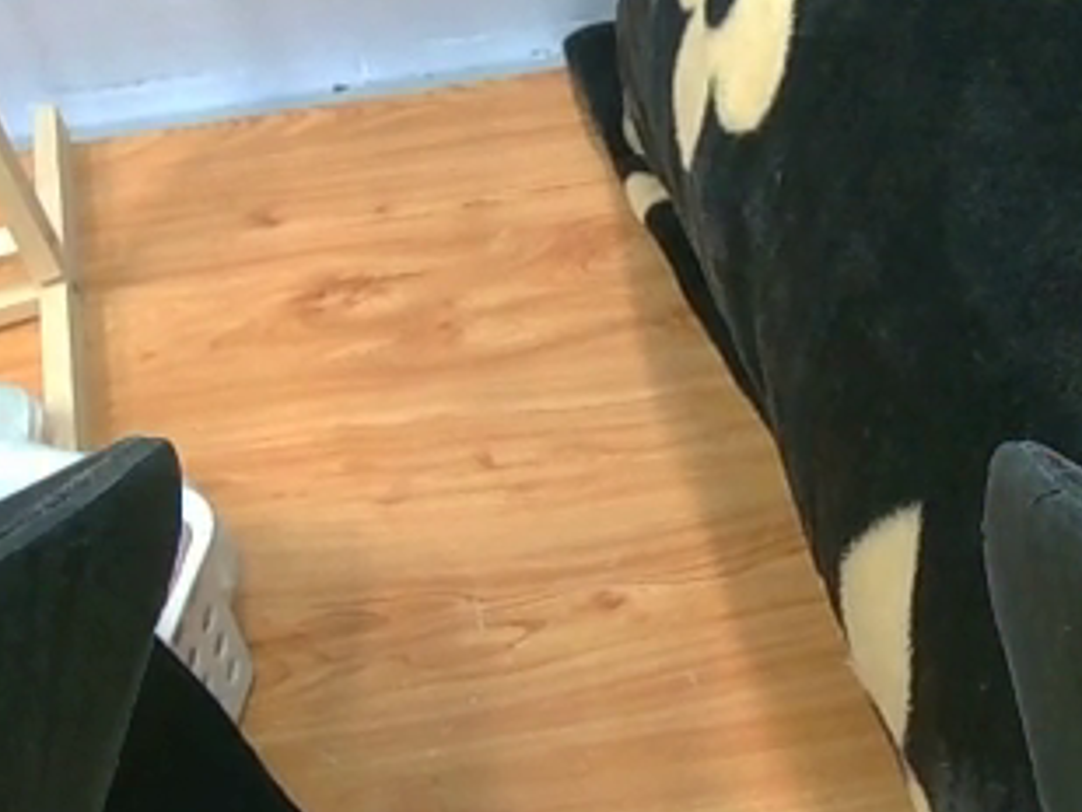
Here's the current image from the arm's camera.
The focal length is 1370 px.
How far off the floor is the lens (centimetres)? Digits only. 41.5
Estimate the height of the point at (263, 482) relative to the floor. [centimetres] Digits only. 0.0
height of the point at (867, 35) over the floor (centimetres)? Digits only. 23.0
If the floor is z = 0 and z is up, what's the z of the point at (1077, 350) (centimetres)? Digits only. 23.5
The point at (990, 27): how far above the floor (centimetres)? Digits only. 25.2
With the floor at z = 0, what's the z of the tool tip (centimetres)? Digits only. 29.7
